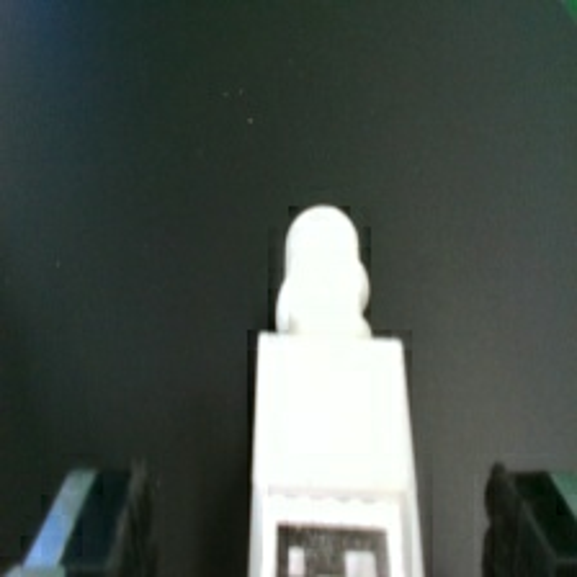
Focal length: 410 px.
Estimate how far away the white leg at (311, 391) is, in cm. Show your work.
Physical size ≈ 3.0 cm
Opposite edges: (256, 391), (408, 391)
Apparent size = 408 − 256 = 152 px
Distance = focal length × physical size ÷ apparent size = 410 × 3.0 ÷ 152 = 8.1 cm
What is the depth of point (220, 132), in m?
0.15
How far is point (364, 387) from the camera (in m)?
0.08
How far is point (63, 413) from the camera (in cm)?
11.2
